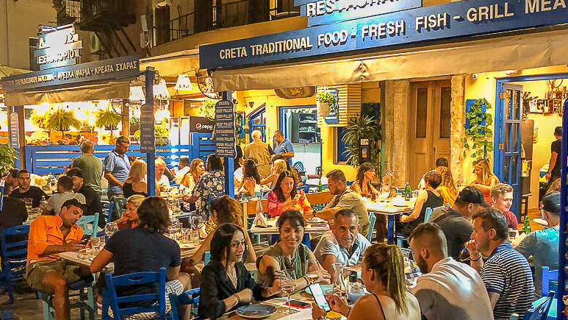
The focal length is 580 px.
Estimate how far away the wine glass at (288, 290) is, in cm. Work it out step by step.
Edges: (287, 278), (289, 313)
Real size ≈ 25.5 cm
Size in the image = √((289 − 287)² + (313 − 278)²) = 35 px
Depth = focal length × real size ÷ size in the image = 580 × 25.5 ÷ 35 = 422.6 cm
